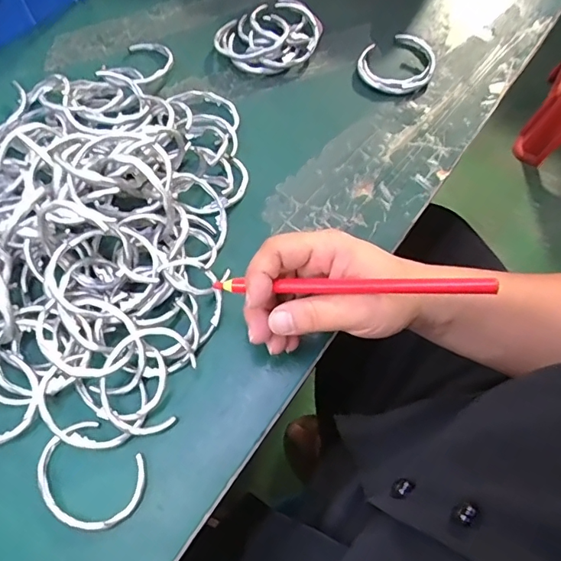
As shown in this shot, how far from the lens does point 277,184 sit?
1.267 feet

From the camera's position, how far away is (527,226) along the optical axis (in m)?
1.222

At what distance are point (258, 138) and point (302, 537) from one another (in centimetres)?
30.8

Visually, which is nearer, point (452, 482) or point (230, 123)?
point (452, 482)

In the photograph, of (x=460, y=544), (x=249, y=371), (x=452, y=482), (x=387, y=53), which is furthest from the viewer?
(x=387, y=53)

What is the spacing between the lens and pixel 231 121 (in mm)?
401

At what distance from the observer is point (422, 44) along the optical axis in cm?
44.3

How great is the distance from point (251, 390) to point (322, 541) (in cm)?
10.3

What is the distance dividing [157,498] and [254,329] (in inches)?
4.66

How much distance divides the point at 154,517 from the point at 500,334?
0.247 meters

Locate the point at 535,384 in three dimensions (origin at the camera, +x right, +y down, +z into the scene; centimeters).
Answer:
(13.5, 5.5, 25.8)

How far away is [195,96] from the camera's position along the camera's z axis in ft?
1.359

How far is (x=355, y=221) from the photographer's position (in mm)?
373

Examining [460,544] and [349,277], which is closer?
[460,544]

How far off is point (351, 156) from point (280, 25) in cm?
14.1

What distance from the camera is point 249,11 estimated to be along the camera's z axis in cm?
44.2

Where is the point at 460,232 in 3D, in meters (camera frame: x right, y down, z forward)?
(0.211, -0.056, 0.568)

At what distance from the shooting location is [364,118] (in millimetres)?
412

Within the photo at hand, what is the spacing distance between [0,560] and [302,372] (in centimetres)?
21.5

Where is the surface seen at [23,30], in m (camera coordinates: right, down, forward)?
(-0.241, -0.233, 0.441)

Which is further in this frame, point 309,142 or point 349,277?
point 309,142

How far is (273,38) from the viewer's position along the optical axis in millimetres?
424

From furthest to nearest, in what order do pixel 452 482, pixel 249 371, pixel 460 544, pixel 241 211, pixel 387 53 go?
pixel 387 53 > pixel 241 211 > pixel 249 371 > pixel 452 482 > pixel 460 544
